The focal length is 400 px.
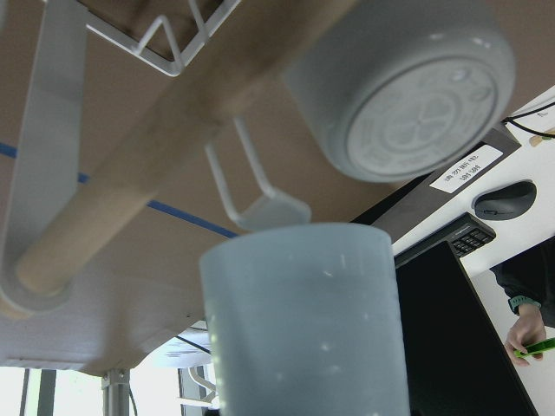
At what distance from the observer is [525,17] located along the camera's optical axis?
0.955 feet

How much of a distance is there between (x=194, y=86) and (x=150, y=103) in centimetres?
21.7

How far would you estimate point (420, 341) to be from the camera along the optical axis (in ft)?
1.549

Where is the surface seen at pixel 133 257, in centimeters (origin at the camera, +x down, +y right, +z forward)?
(5.3, -15.1, 41.6)

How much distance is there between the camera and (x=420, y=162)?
0.129 meters

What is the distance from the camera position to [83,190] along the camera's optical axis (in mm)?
93

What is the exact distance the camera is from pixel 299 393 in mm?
121

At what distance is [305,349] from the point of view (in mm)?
119

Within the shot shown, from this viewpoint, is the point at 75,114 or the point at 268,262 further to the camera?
the point at 75,114

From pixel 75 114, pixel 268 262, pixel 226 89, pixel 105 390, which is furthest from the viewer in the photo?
pixel 105 390

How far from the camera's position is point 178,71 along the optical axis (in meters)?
0.252

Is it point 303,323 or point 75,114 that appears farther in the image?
point 75,114

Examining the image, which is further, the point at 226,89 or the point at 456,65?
the point at 456,65

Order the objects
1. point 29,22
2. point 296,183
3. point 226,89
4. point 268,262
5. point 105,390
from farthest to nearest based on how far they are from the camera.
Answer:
point 105,390 → point 296,183 → point 29,22 → point 268,262 → point 226,89

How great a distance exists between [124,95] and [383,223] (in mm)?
394

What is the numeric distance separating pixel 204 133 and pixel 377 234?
0.278 feet

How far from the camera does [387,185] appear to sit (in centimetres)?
41.9

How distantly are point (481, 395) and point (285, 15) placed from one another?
1.484 feet

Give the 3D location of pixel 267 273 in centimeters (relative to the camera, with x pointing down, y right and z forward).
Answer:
(2.0, -0.3, 12.2)

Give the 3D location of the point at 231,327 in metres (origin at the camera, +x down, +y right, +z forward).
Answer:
(0.039, -0.015, 0.130)

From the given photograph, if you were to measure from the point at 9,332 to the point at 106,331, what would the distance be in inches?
4.36

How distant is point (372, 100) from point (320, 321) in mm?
65

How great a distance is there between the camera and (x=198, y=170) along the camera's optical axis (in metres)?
0.336
